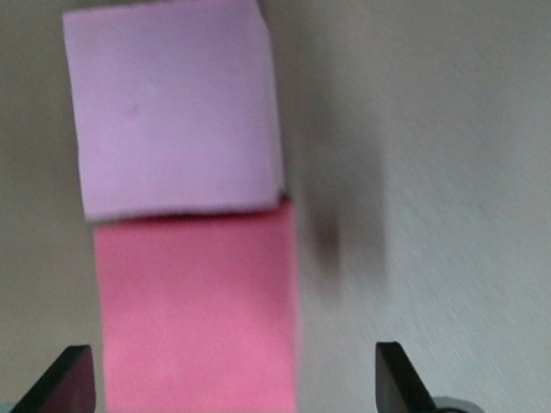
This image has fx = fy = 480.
<question>From the wrist camera view, how far is the red block from the fingertips? A rough figure will do.</question>
<answer>1 in</answer>
